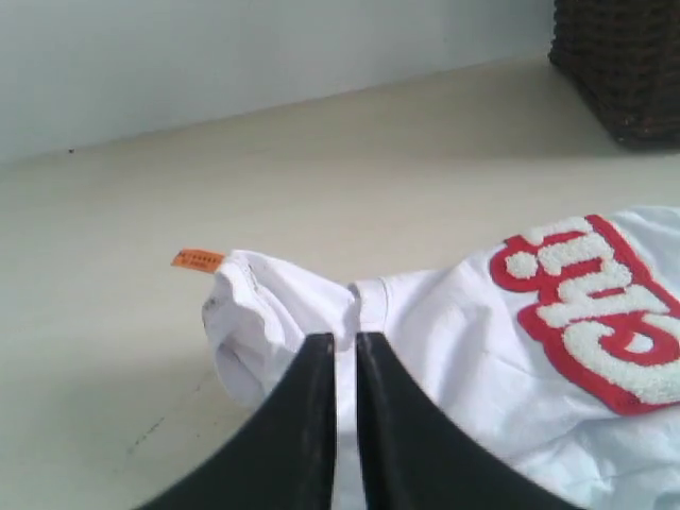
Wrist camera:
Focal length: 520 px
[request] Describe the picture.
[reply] A dark gripper is over a crumpled white garment with a red and white fuzzy patch, lying on a pale surface with a dark woven object in the top right corner.
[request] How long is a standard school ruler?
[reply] A standard school ruler is about 30 centimeters, or 12 inches, long.
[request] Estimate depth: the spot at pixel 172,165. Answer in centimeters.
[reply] approx. 58.2 centimeters
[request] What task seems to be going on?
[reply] The robot seems to be handling a piece of white clothing, perhaps to pick it up or fold it.
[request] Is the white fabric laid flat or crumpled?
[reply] The white fabric is crumpled.
